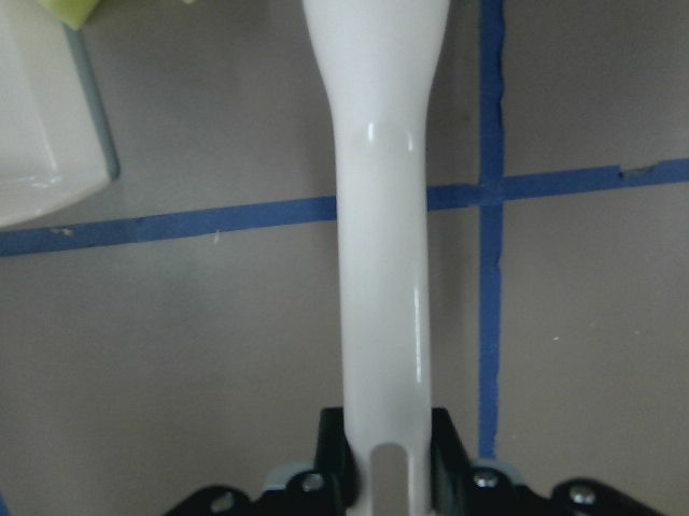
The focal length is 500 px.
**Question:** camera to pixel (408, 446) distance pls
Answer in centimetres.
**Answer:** roughly 12.9 cm

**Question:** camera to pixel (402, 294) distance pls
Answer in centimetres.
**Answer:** roughly 12.8 cm

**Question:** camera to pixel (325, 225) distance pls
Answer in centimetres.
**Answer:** roughly 20.3 cm

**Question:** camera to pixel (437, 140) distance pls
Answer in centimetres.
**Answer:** roughly 19.5 cm

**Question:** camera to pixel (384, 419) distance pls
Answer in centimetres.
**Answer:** roughly 12.8 cm

